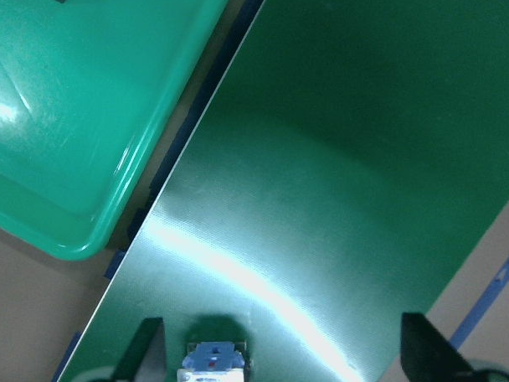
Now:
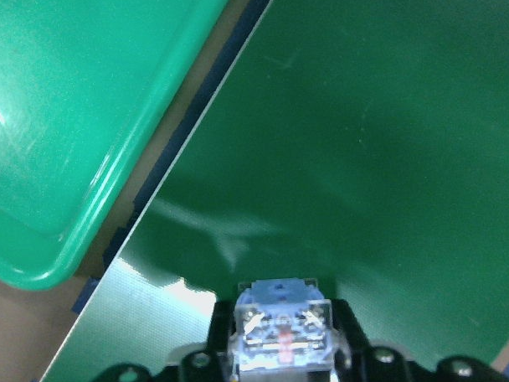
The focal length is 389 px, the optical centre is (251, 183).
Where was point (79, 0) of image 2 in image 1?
[95, 21]
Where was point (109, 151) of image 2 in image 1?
[127, 147]
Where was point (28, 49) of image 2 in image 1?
[56, 64]
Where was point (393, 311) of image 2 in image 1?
[351, 269]
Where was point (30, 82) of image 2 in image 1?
[59, 92]
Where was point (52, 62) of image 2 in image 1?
[76, 74]
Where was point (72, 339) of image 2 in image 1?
[109, 295]
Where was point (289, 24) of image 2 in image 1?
[263, 51]
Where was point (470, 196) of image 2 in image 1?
[408, 180]
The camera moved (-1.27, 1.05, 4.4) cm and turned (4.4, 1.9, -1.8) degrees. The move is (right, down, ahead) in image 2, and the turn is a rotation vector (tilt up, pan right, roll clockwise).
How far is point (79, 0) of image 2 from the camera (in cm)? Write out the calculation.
In image 1: (95, 21)
Lens distortion: small
Without the rotation = (95, 21) rotated by (-4.4, -1.9, 1.8) degrees = (89, 48)
Parallax in y = 48 - 0 = 48 px
Pixels from centre = 48 - 183 = -135 px
Depth = (focal length * move down - pixels from centre * move ahead) / parallax = (389 * 1.05 - (-135) * 4.4) / 48 = (408.45 - (-594)) / 48 = 1002.45 / 48 = 20.9 cm
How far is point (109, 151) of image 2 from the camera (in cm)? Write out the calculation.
In image 1: (127, 147)
Lens distortion: small
Without the rotation = (127, 147) rotated by (-4.4, -1.9, 1.8) degrees = (114, 173)
Parallax in y = 173 - 151 = 22 px
Pixels from centre = 173 - 183 = -10 px
Depth = (focal length * move down - pixels from centre * move ahead) / parallax = (389 * 1.05 - (-10) * 4.4) / 22 = (408.45 - (-44)) / 22 = 452.45 / 22 = 20.6 cm
